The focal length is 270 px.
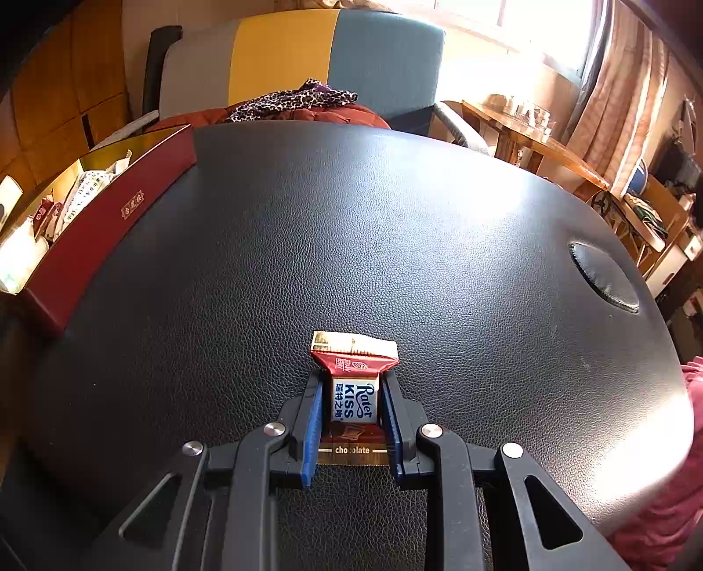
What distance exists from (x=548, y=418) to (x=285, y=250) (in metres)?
0.209

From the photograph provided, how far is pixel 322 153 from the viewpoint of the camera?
297mm

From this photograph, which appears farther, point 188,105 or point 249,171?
point 188,105

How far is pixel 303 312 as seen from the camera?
15.3 centimetres

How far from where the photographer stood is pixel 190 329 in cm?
13.9

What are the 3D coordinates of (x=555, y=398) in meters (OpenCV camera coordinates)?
(0.134, 0.059, 0.132)

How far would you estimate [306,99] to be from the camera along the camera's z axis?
0.518m

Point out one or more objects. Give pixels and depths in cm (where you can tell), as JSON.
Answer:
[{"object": "round inset cap", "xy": [604, 277]}, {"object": "red Rater Kiss chocolate", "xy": [354, 387], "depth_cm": 10.2}, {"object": "black leather table", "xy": [396, 242], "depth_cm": 20.0}, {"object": "pink quilt", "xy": [659, 527]}]

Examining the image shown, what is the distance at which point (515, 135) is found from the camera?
0.563 metres

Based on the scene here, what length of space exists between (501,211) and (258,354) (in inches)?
11.54

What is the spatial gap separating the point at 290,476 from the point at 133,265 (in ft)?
0.660

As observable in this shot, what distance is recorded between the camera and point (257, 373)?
12.8cm

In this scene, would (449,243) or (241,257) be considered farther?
(449,243)

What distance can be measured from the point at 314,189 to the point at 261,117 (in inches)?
21.05

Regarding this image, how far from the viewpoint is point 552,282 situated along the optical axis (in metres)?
0.202

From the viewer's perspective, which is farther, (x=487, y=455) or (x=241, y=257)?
(x=241, y=257)

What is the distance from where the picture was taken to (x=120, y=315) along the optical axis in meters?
0.136

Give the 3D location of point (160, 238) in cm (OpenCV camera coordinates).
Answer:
(-16.0, -5.9, 18.1)
